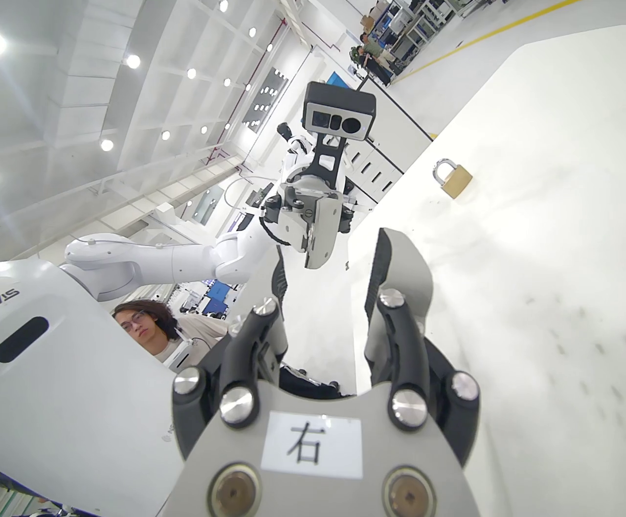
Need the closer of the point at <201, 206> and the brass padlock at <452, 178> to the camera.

brass padlock at <452, 178>

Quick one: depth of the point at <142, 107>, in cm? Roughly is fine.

341

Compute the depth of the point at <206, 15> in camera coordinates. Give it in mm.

3302

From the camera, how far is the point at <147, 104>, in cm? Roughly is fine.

345

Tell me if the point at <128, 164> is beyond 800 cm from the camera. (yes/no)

no

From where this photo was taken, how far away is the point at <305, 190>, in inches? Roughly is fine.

10

